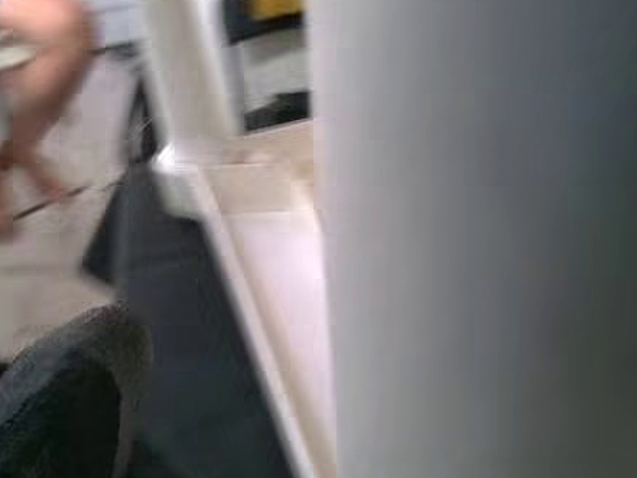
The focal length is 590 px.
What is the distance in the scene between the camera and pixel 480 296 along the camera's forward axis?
0.062m

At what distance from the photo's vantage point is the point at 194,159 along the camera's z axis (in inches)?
13.39

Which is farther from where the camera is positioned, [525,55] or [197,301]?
[197,301]

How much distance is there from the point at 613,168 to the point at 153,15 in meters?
0.309

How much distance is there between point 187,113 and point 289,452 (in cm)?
21.0

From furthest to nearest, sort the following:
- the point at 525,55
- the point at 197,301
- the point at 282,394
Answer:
the point at 197,301 > the point at 282,394 > the point at 525,55

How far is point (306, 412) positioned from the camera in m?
0.195

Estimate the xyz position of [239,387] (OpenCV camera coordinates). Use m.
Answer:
(-0.031, 0.059, 0.229)

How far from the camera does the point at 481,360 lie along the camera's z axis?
63 mm

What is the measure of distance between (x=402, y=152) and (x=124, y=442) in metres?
0.058

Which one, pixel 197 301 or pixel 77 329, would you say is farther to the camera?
pixel 197 301

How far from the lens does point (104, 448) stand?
0.076 meters

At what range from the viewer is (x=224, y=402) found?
0.223m

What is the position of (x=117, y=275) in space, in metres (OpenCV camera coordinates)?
(-0.108, 0.019, 0.309)

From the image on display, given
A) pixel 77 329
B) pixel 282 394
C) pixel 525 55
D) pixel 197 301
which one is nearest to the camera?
pixel 525 55

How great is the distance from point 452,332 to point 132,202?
333 millimetres

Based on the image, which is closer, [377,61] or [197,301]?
[377,61]

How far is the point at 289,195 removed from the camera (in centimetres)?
31.7

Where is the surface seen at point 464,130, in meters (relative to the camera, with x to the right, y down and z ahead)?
(0.014, -0.011, 0.058)

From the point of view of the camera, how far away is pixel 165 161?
34.7cm

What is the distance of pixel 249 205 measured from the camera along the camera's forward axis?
0.316m

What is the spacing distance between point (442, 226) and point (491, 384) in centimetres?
1.8
